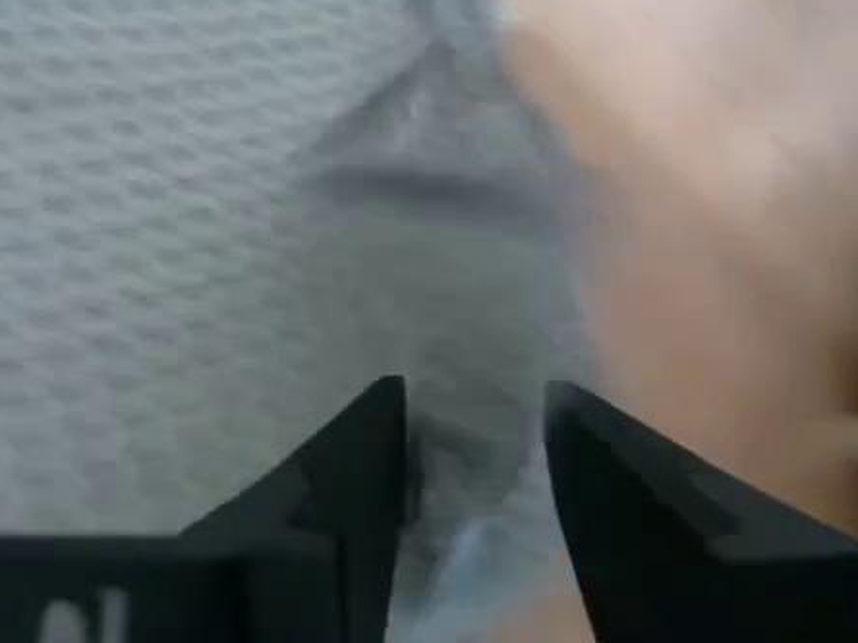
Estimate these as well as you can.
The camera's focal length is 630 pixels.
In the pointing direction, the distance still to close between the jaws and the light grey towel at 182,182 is 3.0 cm.
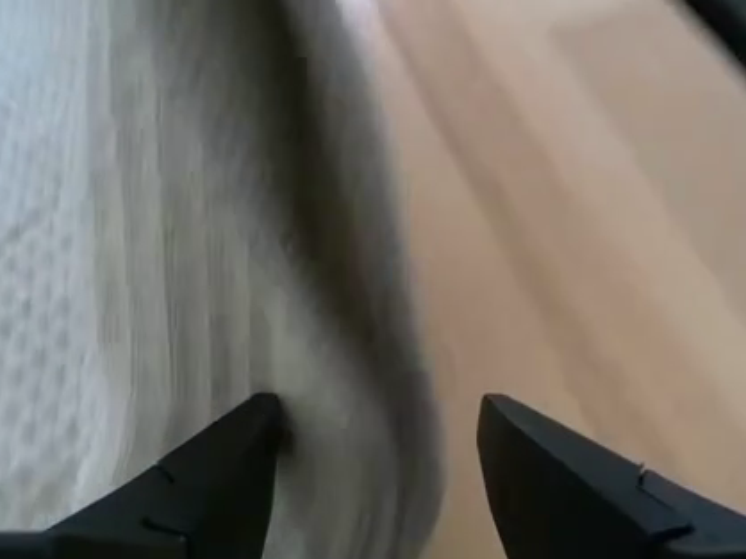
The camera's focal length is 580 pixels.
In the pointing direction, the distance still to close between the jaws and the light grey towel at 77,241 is 6.2 cm.
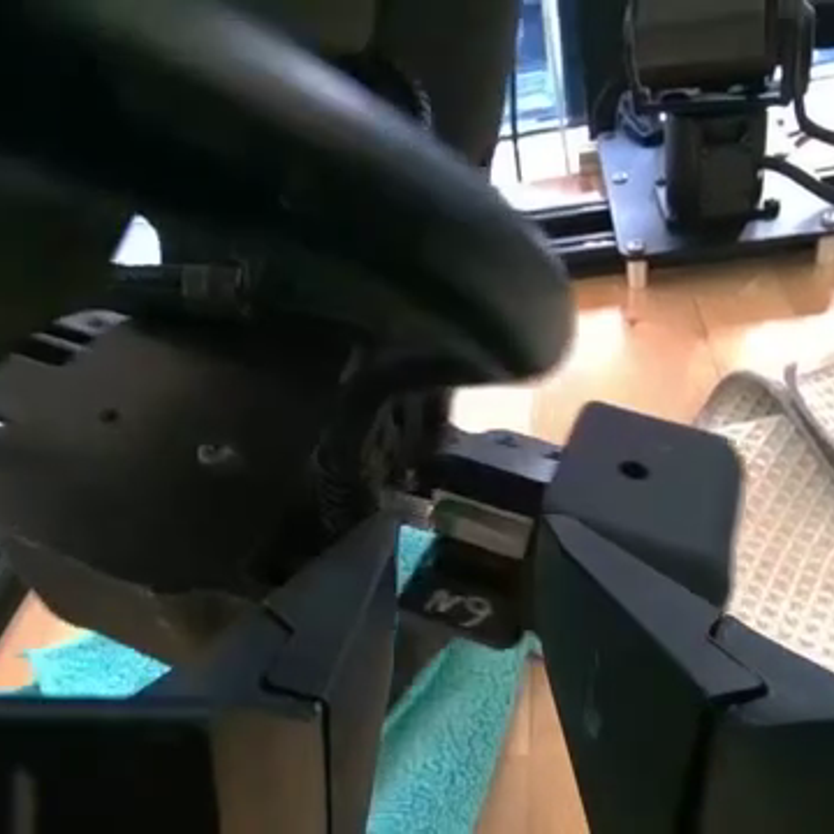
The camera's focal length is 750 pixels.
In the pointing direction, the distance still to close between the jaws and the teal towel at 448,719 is 11.1 cm.
